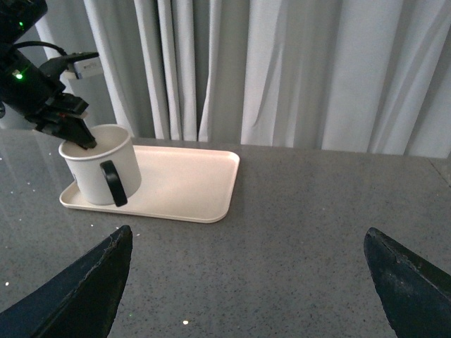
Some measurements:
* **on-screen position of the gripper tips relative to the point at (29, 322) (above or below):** Above.
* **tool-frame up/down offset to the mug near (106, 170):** 13 centimeters down.
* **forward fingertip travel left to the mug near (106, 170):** 27 centimeters.
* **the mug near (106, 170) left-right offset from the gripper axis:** 18 centimeters left.
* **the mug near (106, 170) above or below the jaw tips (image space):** Above.
